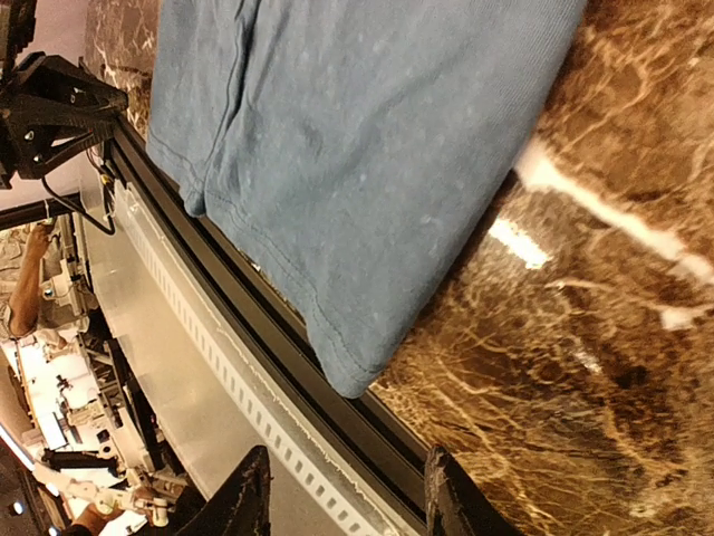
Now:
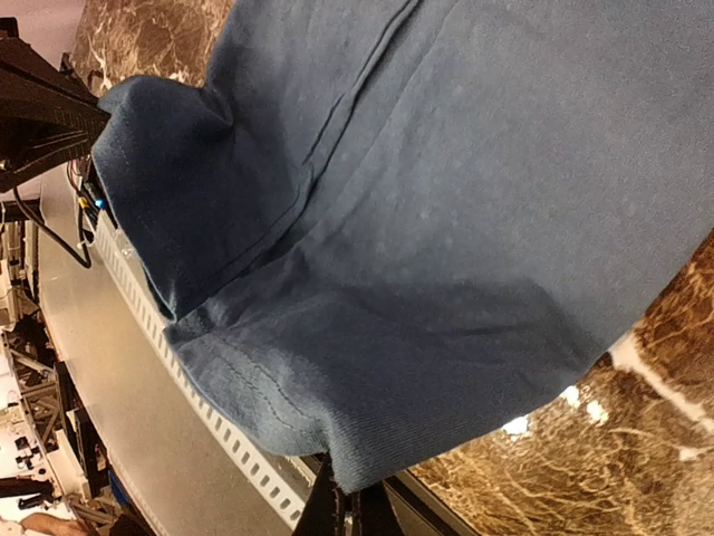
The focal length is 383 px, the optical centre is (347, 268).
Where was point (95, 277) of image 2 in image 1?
[120, 243]
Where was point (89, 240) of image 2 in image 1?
[112, 211]
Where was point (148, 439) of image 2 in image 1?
[175, 390]
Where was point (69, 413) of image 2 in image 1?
[125, 387]
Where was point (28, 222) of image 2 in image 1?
[74, 215]
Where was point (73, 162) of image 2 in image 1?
[91, 148]
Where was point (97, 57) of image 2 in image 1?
[100, 50]
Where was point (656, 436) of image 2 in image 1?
[617, 289]
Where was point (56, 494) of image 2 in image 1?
[120, 469]
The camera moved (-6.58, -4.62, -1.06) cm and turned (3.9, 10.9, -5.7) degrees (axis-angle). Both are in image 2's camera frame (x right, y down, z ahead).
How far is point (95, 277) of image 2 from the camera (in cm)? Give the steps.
Match in image 1: (120, 243)
Lens distortion: too large to triangulate
Estimated depth ≈ 37.1 cm
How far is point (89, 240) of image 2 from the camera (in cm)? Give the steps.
Match in image 1: (112, 211)
Lens distortion: too large to triangulate
Estimated depth ≈ 36.8 cm
